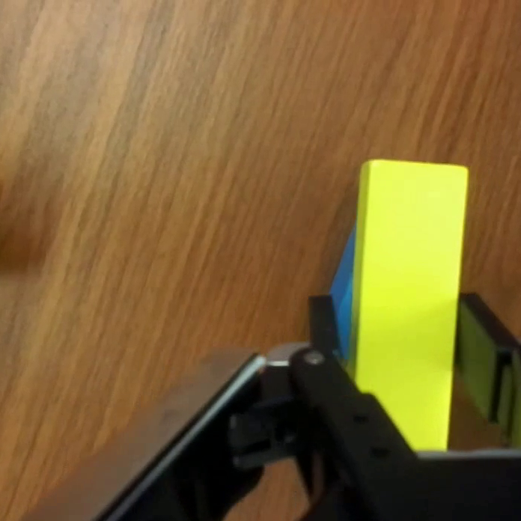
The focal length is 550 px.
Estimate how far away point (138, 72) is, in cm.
18.3
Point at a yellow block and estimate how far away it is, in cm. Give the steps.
Pixel: (413, 193)
Opposite edges: (353, 301), (456, 309)
Size in pixels = √((456 − 353)² + (309 − 301)²) = 103 px
True size ≈ 2.9 cm
Depth = focal length × true size / size in pixels = 550 × 2.9 / 103 = 15.5 cm
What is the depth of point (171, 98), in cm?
18.5
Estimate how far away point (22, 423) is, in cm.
19.0
